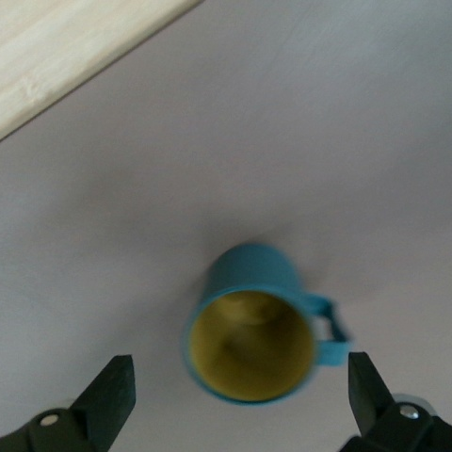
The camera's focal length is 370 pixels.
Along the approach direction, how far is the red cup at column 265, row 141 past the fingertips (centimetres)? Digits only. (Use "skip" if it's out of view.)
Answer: skip
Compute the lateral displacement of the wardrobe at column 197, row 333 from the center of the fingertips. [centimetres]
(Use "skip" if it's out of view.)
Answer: skip
